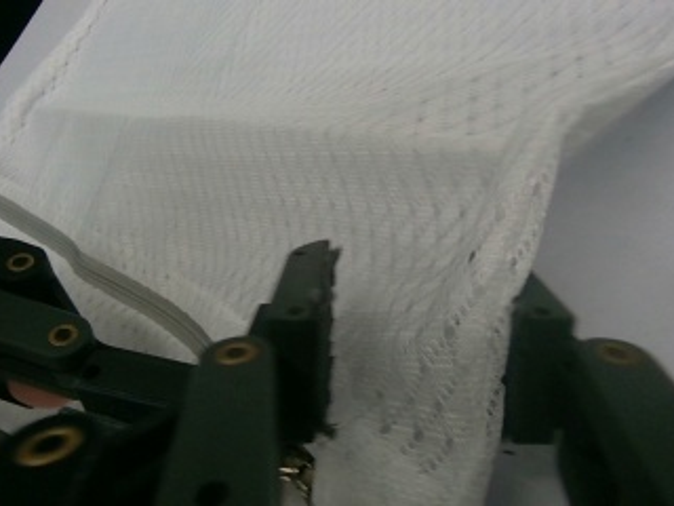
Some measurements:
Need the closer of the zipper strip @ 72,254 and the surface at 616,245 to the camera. The surface at 616,245.
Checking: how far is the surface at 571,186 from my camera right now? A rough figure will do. Approx. 10cm.
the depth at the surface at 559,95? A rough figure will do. Approx. 10cm.
